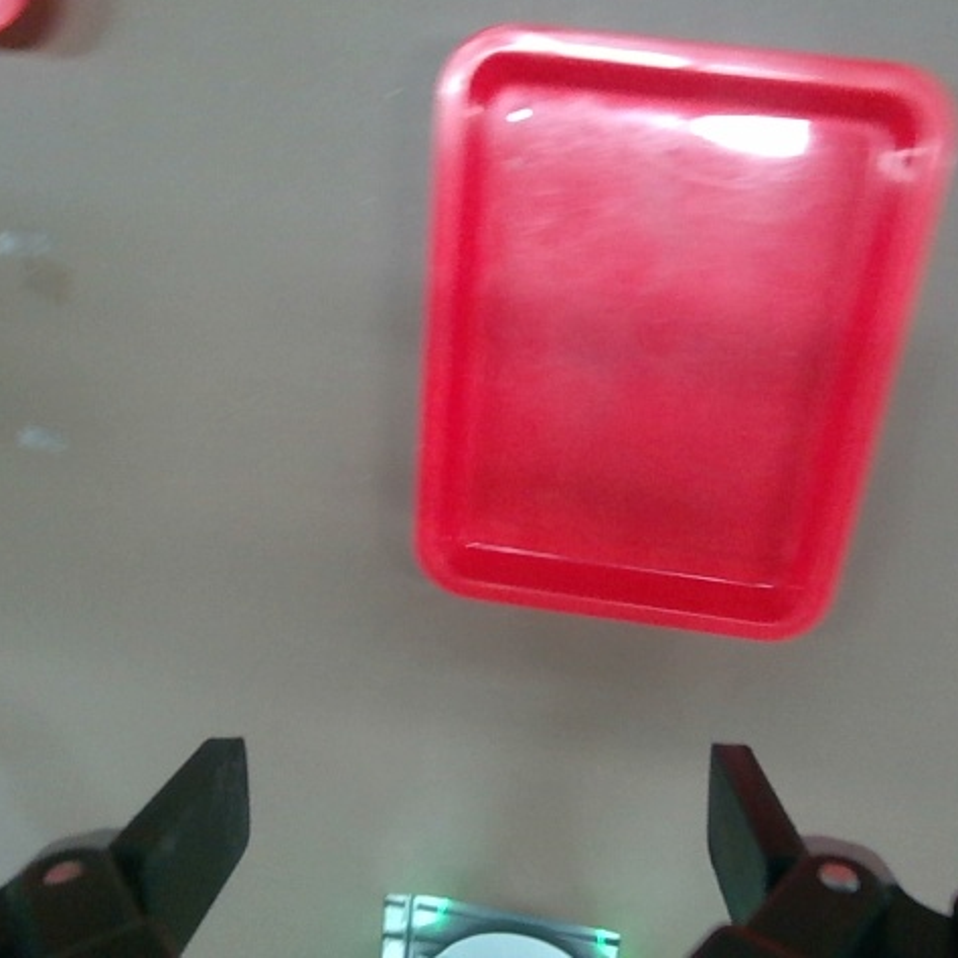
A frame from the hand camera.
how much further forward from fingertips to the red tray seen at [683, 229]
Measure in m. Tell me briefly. Estimated 0.303 metres.
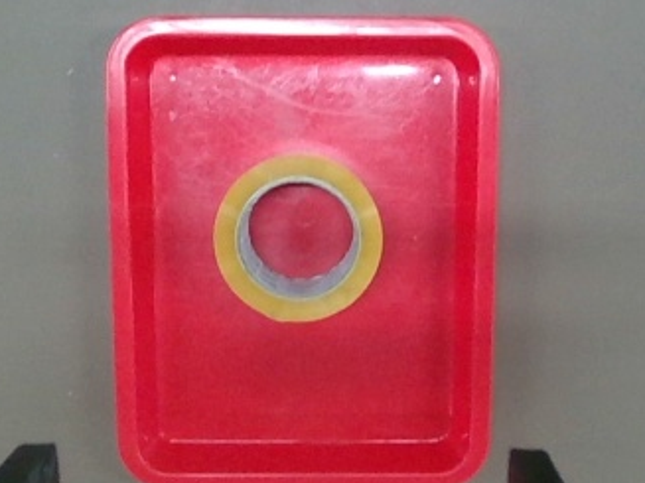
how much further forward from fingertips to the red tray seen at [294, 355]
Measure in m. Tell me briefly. Estimated 0.388 metres.
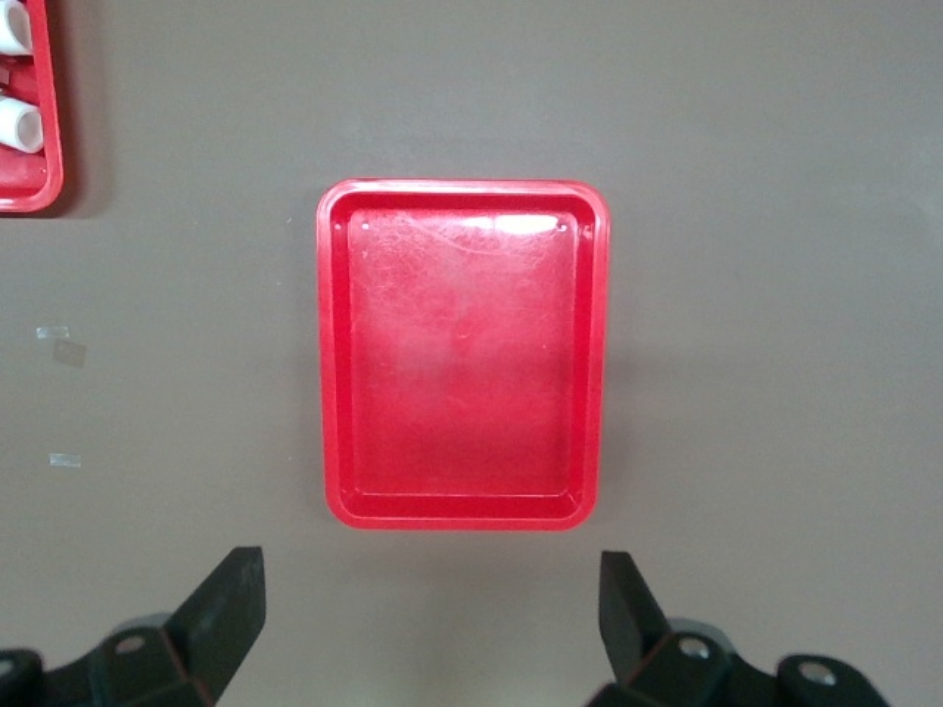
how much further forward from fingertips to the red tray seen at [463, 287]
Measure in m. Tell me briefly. Estimated 0.396 metres.
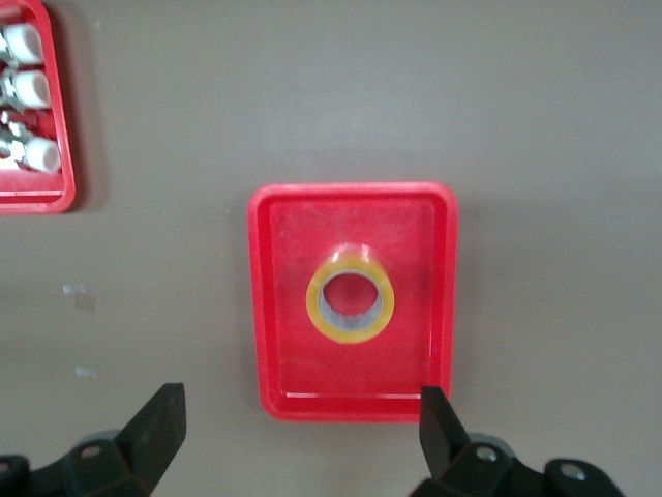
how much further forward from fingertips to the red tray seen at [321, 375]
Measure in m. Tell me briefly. Estimated 0.400 metres.
